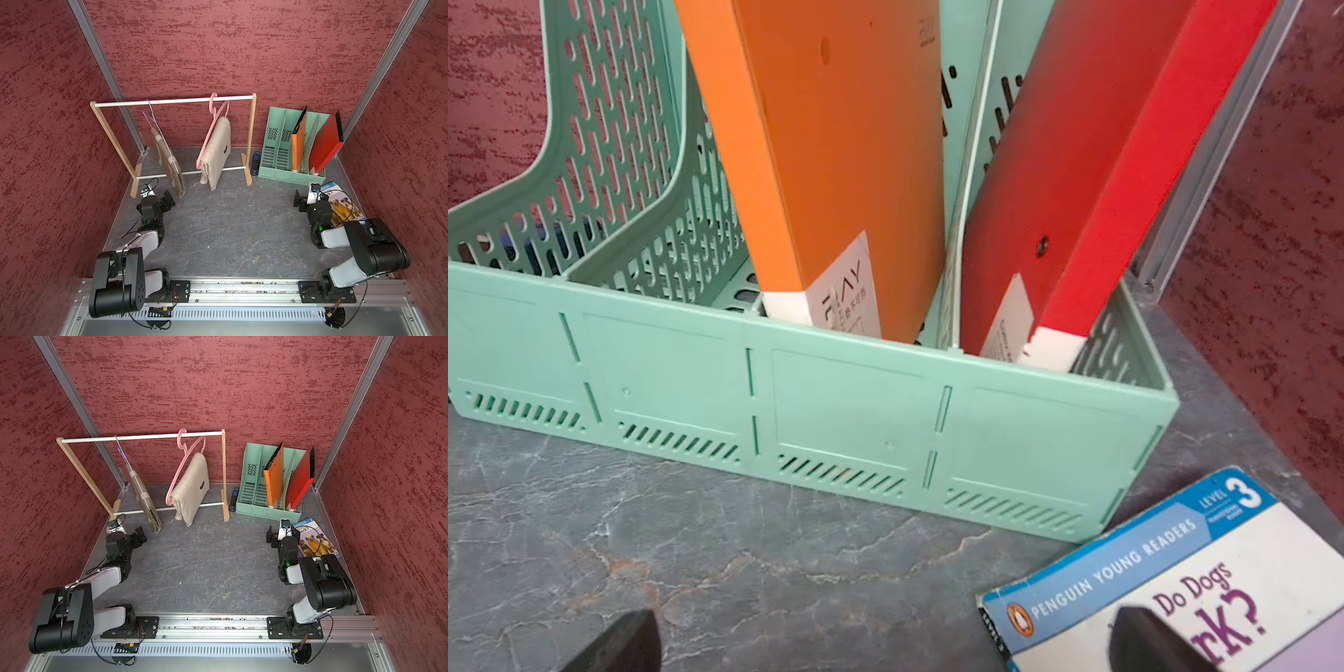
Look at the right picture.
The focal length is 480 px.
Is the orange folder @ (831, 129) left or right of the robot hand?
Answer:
Left.
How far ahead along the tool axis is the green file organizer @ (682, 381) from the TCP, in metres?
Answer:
0.122 m.
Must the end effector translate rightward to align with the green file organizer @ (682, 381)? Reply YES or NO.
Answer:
NO.
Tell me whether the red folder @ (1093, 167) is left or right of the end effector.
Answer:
Right.
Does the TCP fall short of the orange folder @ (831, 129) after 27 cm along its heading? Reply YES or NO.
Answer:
NO.
